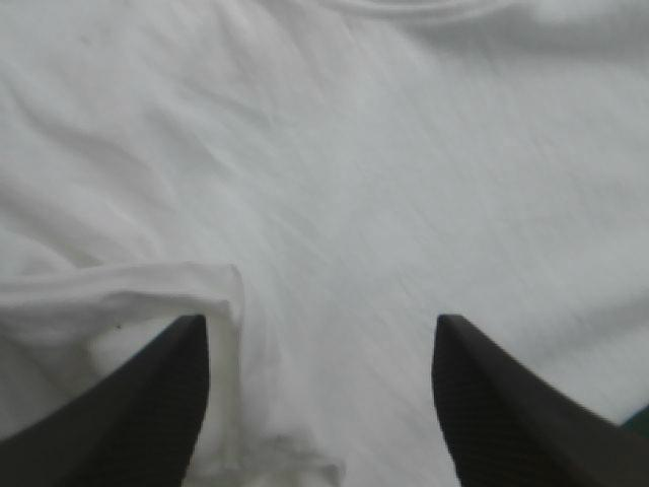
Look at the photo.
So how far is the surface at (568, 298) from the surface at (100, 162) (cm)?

17.7

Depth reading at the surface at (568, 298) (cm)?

19.8

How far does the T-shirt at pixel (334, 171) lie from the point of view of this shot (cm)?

17.2

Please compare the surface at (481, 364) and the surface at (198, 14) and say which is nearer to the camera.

surface at (481, 364)

